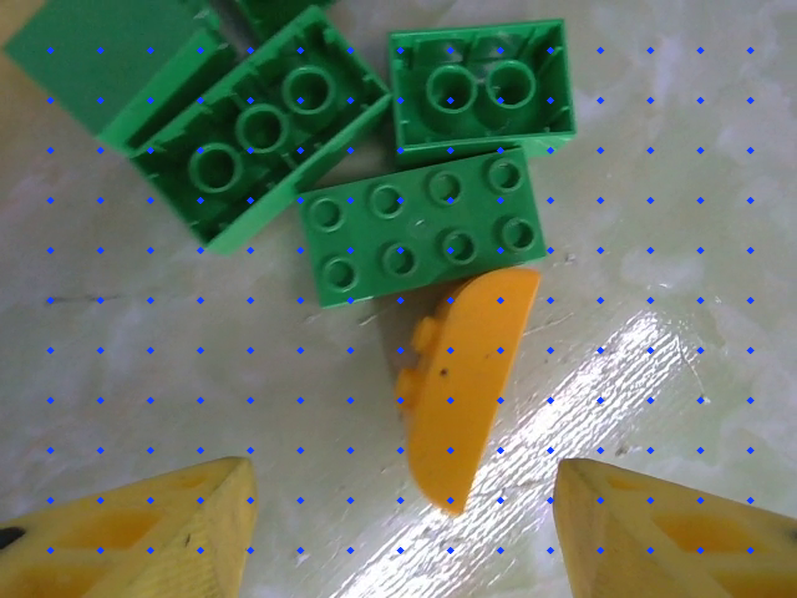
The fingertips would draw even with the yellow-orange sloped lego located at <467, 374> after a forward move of 27 mm.
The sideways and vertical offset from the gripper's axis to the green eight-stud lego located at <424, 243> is 5 mm to the right and 21 mm up.
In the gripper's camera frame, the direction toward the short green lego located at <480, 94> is up.
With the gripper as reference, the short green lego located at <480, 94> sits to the right.
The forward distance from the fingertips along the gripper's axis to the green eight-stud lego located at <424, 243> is 53 mm.
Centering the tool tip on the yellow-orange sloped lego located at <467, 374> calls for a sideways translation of 15 mm to the right.
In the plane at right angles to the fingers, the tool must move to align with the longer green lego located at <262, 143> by 40 mm to the left and 44 mm up.
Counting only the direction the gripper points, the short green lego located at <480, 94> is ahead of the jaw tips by 76 mm.
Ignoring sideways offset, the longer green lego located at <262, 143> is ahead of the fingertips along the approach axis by 68 mm.
